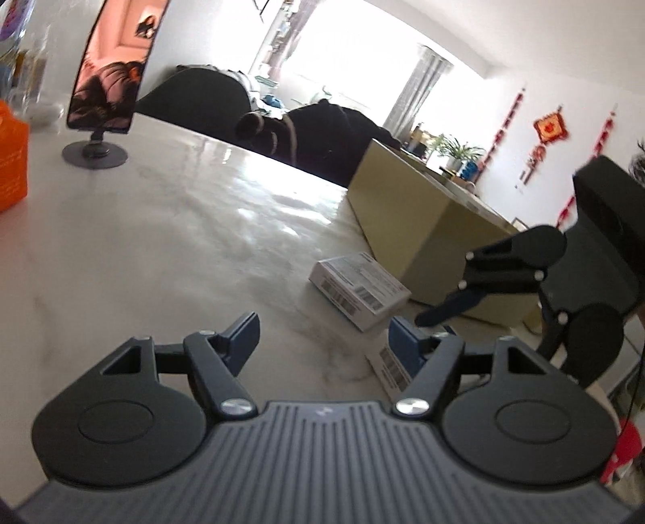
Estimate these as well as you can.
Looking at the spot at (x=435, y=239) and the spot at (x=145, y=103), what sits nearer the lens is the spot at (x=435, y=239).
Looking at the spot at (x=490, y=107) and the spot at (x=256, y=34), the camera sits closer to the spot at (x=256, y=34).
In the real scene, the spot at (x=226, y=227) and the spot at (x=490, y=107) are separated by 157.6 inches, point to point.
